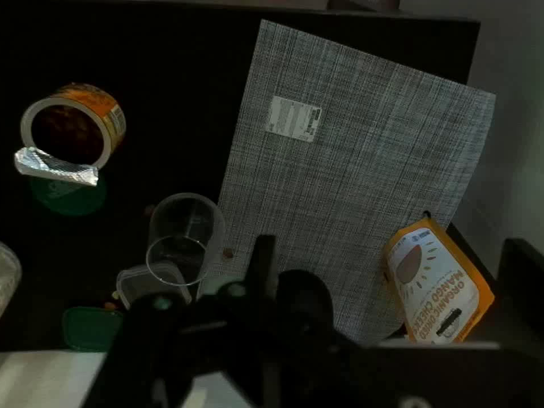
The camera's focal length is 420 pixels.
- depth of pixel (186, 253): 538 mm
- pixel (390, 311) z distance from camera: 659 mm
- pixel (528, 64) depth: 524 mm
- lens-to-pixel (535, 209) distance: 529 mm
